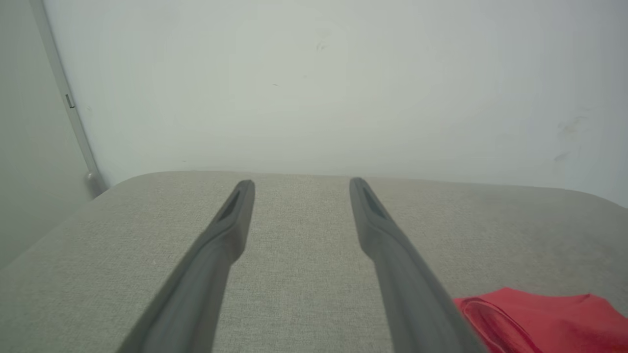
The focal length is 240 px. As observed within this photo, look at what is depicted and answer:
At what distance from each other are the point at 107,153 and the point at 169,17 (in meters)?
0.452

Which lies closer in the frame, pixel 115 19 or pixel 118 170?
pixel 115 19

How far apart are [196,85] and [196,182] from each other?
0.292 m

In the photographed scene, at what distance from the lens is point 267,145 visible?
0.682 meters

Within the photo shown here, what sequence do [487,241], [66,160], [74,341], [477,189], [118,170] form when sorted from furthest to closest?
1. [118,170]
2. [66,160]
3. [477,189]
4. [487,241]
5. [74,341]

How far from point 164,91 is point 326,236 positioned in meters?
0.582

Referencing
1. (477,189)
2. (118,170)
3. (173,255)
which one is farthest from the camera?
(118,170)

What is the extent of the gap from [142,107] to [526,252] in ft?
2.860

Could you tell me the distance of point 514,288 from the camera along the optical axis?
0.265m

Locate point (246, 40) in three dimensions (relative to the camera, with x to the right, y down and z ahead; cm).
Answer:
(-15.9, -30.4, 56.8)

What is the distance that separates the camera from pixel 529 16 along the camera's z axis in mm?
537

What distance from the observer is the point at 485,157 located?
0.693m

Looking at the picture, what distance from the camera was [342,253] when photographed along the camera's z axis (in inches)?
12.01

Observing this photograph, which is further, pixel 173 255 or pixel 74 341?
pixel 173 255

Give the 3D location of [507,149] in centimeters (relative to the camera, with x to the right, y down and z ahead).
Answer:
(56.9, -5.2, 68.3)

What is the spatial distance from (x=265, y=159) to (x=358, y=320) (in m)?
0.534

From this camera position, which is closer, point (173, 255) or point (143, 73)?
point (173, 255)

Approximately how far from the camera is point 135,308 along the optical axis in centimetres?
22.7

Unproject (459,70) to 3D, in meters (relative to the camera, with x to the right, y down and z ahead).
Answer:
(0.370, -0.245, 0.591)

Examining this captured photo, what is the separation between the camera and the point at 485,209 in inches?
16.38

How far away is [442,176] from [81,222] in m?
0.833

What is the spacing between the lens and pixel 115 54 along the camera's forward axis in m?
0.581

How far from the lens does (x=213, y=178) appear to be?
488 mm
